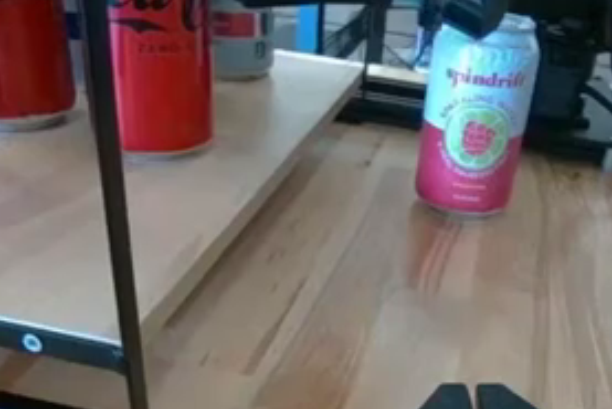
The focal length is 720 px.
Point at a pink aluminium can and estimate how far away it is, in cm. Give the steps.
Pixel: (482, 67)
Edges: (424, 104), (524, 120)
Apparent size = √((524 - 424)² + (120 - 104)²) = 101 px
Physical size ≈ 6.3 cm
Depth = focal length × physical size / apparent size = 720 × 6.3 / 101 = 44.9 cm
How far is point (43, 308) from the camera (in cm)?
26.2
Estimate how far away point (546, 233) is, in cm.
47.3
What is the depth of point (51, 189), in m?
0.343
